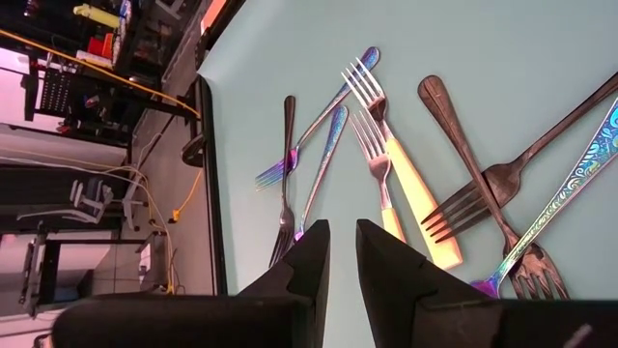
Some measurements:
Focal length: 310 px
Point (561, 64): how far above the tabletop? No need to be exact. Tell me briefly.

Point (561, 64) is 0 inches above the tabletop.

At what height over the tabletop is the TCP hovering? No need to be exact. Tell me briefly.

The tool tip's height over the tabletop is 6 inches.

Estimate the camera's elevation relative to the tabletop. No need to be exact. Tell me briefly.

The lens's height over the tabletop is 9 inches.

